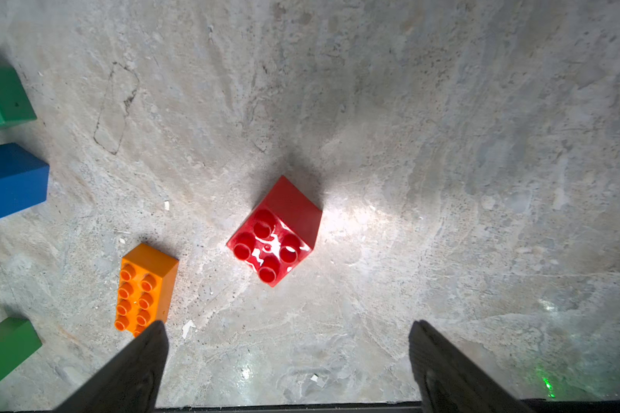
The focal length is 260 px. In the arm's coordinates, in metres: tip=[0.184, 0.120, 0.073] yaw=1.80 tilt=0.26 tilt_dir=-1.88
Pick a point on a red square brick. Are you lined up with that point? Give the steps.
Red square brick: pixel (275, 236)
Spot straight below the gripper: (312, 236)
Offset right in the picture ≈ -0.014 m
Offset up in the picture ≈ 0.017 m
Picture right, in the arm's axes = (cos(yaw), sin(yaw)) = (cos(1.80), sin(1.80)) = (-0.227, 0.974)
Picture up, in the arm's axes = (-sin(yaw), cos(yaw)) = (-0.974, -0.227)
Move = offset right × picture right + offset up × picture up = -0.014 × (-0.227, 0.974) + 0.017 × (-0.974, -0.227) = (-0.013, -0.017) m
Target = tip + move = (0.184, 0.120) + (-0.013, -0.017) = (0.171, 0.103) m
Length of the move = √((-0.013)² + (-0.017)²) = 0.021 m
Lined up (within 0.02 m)? 0.021 ≥ 0.02, so no
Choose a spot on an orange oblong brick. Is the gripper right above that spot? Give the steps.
Orange oblong brick: pixel (143, 288)
Spot straight below the gripper: (312, 236)
Offset right in the picture ≈ -0.114 m
Offset up in the picture ≈ -0.042 m
Picture right, in the arm's axes = (cos(yaw), sin(yaw)) = (cos(1.80), sin(1.80)) = (-0.227, 0.974)
Picture up, in the arm's axes = (-sin(yaw), cos(yaw)) = (-0.974, -0.227)
Move = offset right × picture right + offset up × picture up = -0.114 × (-0.227, 0.974) + (-0.042) × (-0.974, -0.227) = (0.067, -0.102) m
Target = tip + move = (0.184, 0.120) + (0.067, -0.102) = (0.251, 0.018) m
Length of the move = √(0.067² + (-0.102)²) = 0.122 m
Lined up (within 0.02 m)? 0.122 ≥ 0.02, so no
